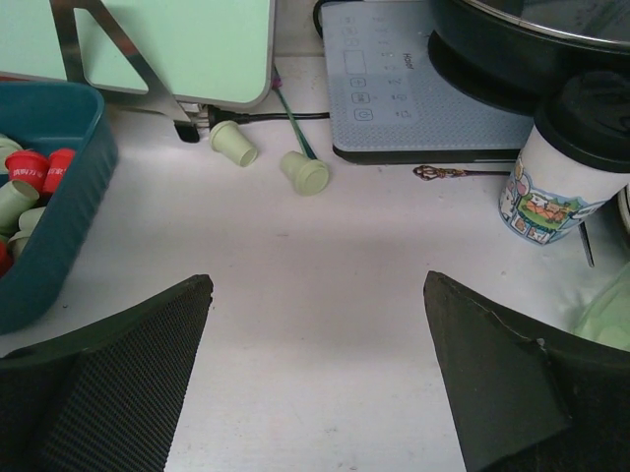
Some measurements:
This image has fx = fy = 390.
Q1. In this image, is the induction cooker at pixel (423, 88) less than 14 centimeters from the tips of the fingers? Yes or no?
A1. No.

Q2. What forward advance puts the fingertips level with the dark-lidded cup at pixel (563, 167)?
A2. Around 13.2 centimeters.

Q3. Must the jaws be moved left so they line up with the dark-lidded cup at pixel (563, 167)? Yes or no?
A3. No.

